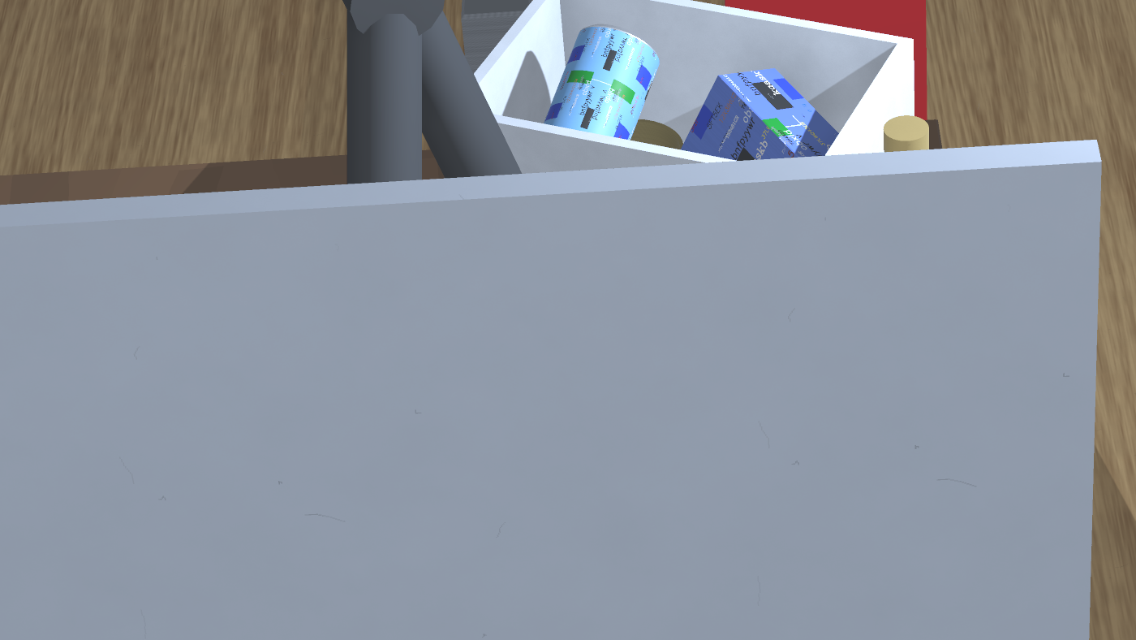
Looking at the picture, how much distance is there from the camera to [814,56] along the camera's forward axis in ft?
8.683

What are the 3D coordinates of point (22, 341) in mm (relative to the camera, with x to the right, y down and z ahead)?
(-288, 11, 1826)

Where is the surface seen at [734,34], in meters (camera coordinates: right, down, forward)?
(0.129, -0.220, 2.666)

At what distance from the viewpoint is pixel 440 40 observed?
235.3 centimetres

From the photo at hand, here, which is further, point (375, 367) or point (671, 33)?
point (671, 33)

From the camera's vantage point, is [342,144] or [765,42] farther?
[342,144]

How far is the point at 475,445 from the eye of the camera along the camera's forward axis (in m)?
1.869

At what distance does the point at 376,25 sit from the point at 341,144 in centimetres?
204.4

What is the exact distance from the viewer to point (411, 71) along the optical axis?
232.0 cm

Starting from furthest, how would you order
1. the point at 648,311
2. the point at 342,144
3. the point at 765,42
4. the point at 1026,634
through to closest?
the point at 342,144
the point at 765,42
the point at 1026,634
the point at 648,311

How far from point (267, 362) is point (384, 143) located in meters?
0.499

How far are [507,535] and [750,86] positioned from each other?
79.3cm

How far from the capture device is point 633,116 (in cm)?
261.5

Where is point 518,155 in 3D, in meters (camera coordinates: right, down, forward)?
(-0.037, -0.122, 2.571)

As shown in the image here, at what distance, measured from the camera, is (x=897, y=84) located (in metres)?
2.594

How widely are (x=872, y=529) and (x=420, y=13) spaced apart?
0.586 meters

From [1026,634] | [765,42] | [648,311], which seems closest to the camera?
[648,311]

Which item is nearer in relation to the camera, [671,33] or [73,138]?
[671,33]

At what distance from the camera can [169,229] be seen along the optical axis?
178.2cm

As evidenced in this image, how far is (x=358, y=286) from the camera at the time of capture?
5.919ft

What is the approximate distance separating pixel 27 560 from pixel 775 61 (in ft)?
3.075

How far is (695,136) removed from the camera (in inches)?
104.17

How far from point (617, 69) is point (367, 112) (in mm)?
344
